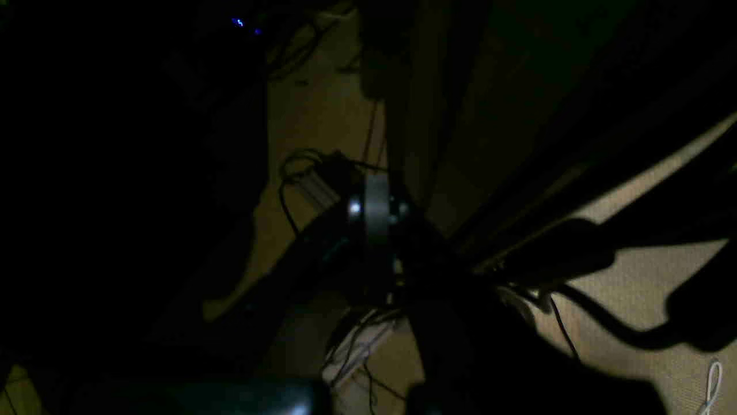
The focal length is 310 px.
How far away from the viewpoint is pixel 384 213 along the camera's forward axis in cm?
9.7

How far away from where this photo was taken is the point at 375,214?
0.316 ft
